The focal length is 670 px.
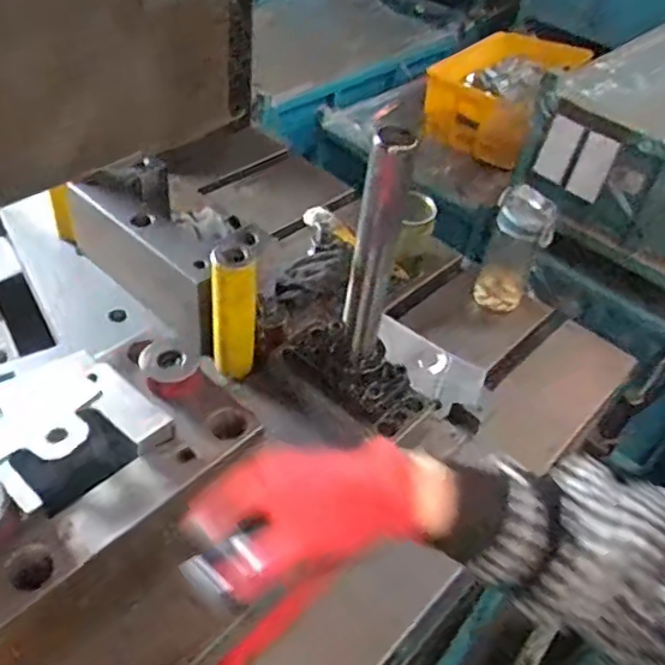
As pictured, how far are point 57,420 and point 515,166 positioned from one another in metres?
1.762

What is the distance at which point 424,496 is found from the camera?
376 millimetres

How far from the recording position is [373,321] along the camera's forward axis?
0.560 m

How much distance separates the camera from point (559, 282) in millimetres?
2020

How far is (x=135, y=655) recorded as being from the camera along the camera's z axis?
45.3cm

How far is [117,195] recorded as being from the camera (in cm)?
70.8

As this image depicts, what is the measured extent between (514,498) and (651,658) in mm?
106

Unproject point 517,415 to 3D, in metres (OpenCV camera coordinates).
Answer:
(0.276, 0.124, 0.989)

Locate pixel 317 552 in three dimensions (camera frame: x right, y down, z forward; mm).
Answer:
(-8, 121, 366)

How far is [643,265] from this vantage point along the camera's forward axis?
1.695 m

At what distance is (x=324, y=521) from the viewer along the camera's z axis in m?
0.366

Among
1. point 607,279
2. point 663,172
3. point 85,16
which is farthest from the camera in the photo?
point 607,279

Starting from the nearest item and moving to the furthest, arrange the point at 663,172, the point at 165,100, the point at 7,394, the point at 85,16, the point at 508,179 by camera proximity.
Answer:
the point at 85,16 < the point at 165,100 < the point at 7,394 < the point at 663,172 < the point at 508,179

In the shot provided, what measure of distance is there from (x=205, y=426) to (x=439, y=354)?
414 millimetres

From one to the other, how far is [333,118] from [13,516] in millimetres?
2146

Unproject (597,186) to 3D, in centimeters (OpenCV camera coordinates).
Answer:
(68.7, -37.9, 172.8)

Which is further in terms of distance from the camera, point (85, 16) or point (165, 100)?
point (165, 100)

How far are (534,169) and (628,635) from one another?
169.3 cm

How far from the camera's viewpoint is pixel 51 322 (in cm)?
72.4

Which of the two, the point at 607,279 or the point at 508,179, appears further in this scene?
the point at 508,179

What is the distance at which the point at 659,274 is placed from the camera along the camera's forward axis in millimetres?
1663

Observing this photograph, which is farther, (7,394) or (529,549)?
(7,394)
